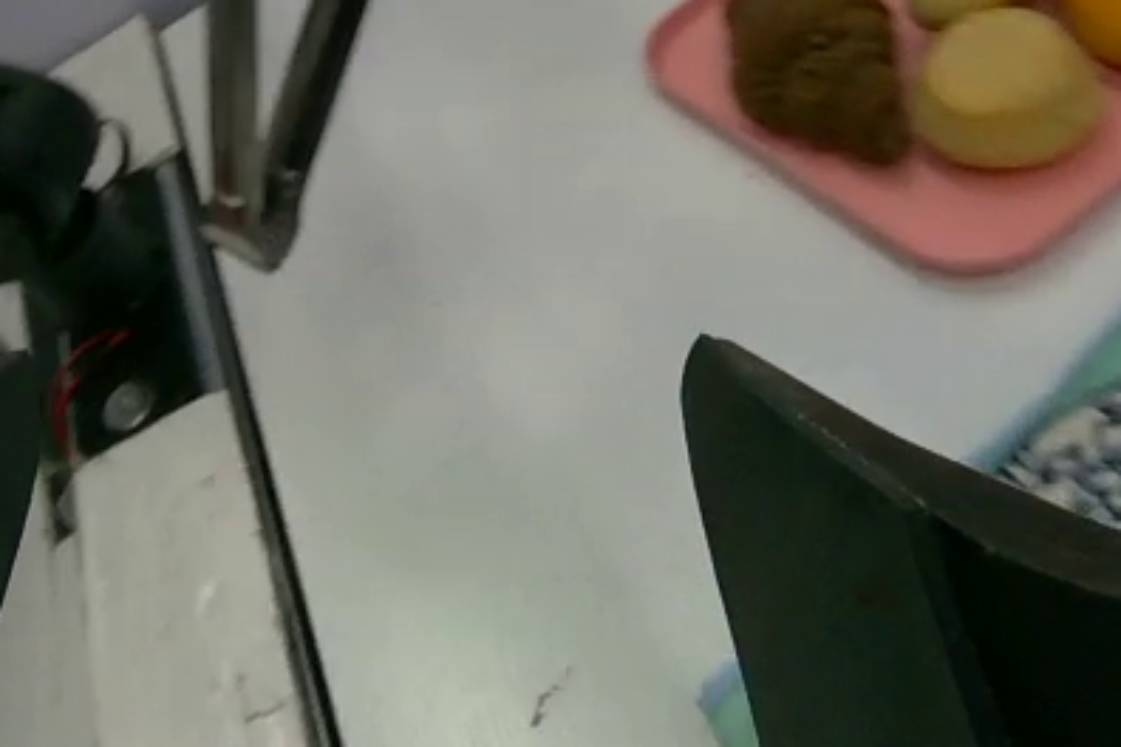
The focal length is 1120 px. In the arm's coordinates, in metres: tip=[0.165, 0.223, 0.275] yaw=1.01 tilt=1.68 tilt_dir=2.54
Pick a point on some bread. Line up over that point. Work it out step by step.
Bread: pixel (1009, 91)
Going straight down, the gripper lands: below the picture
Offset right in the picture ≈ 0.155 m
Offset up in the picture ≈ 0.225 m
Picture right, in the arm's axes = (cos(yaw), sin(yaw)) = (cos(1.01), sin(1.01)) = (0.532, 0.847)
Picture up, in the arm's axes = (-sin(yaw), cos(yaw)) = (-0.847, 0.532)
Move = offset right × picture right + offset up × picture up = 0.155 × (0.532, 0.847) + 0.225 × (-0.847, 0.532) = (-0.108, 0.251) m
New position = tip + move = (0.165, 0.223) + (-0.108, 0.251) = (0.057, 0.474) m
Distance to move = √((-0.108)² + 0.251²) = 0.273 m
Lined up before the move (within 0.02 m)? 0.273 ≥ 0.02, so no
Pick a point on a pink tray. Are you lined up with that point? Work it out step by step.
Pink tray: pixel (946, 219)
Going straight down, the gripper lands: below the picture
Offset right in the picture ≈ 0.124 m
Offset up in the picture ≈ 0.208 m
Picture right, in the arm's axes = (cos(yaw), sin(yaw)) = (cos(1.01), sin(1.01)) = (0.532, 0.847)
Picture up, in the arm's axes = (-sin(yaw), cos(yaw)) = (-0.847, 0.532)
Move = offset right × picture right + offset up × picture up = 0.124 × (0.532, 0.847) + 0.208 × (-0.847, 0.532) = (-0.110, 0.216) m
New position = tip + move = (0.165, 0.223) + (-0.110, 0.216) = (0.055, 0.439) m
Distance to move = √((-0.110)² + 0.216²) = 0.242 m
Lined up (within 0.02 m)? 0.242 ≥ 0.02, so no
